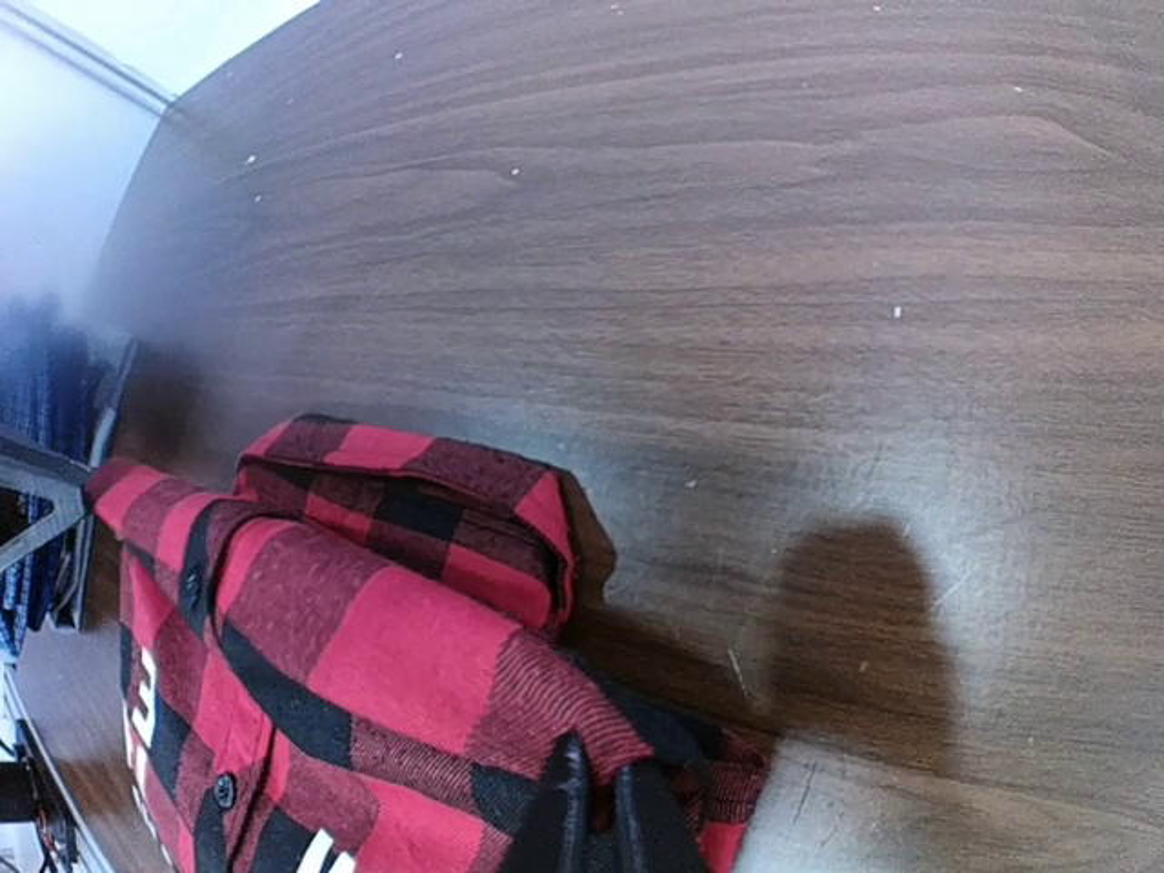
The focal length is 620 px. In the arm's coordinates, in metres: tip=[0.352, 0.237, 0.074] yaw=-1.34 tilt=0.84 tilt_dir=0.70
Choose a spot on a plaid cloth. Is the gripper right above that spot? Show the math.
Plaid cloth: at (350, 686)
Going straight down, the gripper lands at: (704, 714)
Error right in the picture: about -0.060 m
Error up in the picture: about 0.008 m
Picture right, in the arm's axes = (cos(yaw), sin(yaw)) = (cos(-1.34), sin(-1.34)) = (0.229, -0.973)
Picture up, in the arm's axes = (-sin(yaw), cos(yaw)) = (0.973, 0.229)
Move = error right * picture right + error up * picture up = -0.060 * (0.229, -0.973) + 0.008 * (0.973, 0.229) = (-0.006, 0.060) m
Target = tip + move = (0.352, 0.237) + (-0.006, 0.060) = (0.346, 0.297) m
Distance to move = sqrt((-0.006)^2 + 0.060^2) = 0.060 m
Lined up (within 0.02 m)? 0.060 >= 0.02, so no
